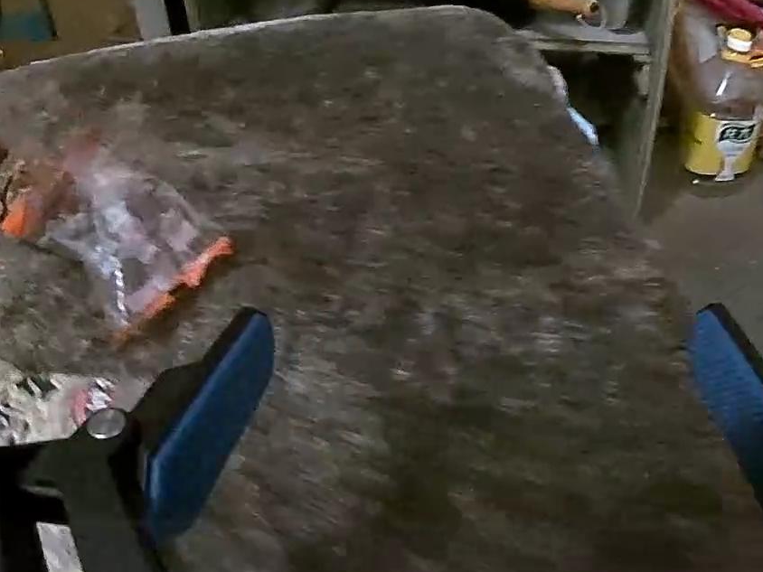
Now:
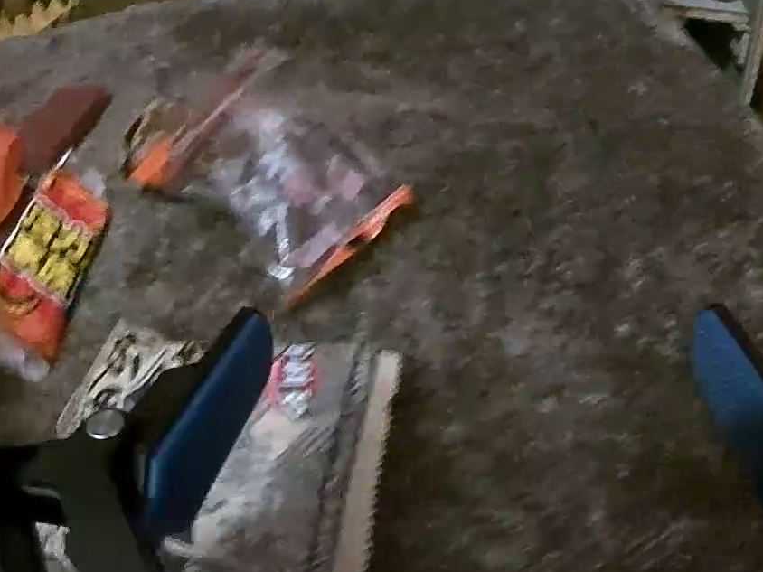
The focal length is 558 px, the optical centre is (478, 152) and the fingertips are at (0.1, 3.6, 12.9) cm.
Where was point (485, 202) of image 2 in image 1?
[293, 252]
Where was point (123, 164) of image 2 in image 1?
[0, 217]
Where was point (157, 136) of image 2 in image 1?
[26, 192]
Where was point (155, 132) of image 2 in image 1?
[24, 188]
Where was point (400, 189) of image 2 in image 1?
[220, 240]
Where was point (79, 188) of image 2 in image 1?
out of view
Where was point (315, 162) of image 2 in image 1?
[144, 215]
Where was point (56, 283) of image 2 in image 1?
out of view
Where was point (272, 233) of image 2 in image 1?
[112, 280]
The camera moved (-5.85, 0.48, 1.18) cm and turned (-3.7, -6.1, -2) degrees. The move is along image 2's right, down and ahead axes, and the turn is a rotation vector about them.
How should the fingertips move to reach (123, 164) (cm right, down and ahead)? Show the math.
Match in image 1: (0, 217)
Lens distortion: too large to triangulate
Depth by eye ≈ 22.0 cm
Right of the camera ≈ -16.4 cm
Down from the camera ≈ 0.6 cm
From the fingertips = (right, down, depth) - fingertips = (-16.4, 0.6, 22.0) - (0.1, 3.6, 12.9) = (-16.5, -3.0, 9.1) cm
Would the fingertips close on that exact spot? no
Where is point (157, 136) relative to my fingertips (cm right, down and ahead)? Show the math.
Match in image 1: (26, 192)
Lens distortion: too large to triangulate
Depth by eye ≈ 22.2 cm
Right of the camera ≈ -14.5 cm
Down from the camera ≈ -0.7 cm
From the fingertips = (right, down, depth) - fingertips = (-14.5, -0.7, 22.2) - (0.1, 3.6, 12.9) = (-14.6, -4.3, 9.3) cm
Would the fingertips close on that exact spot? no
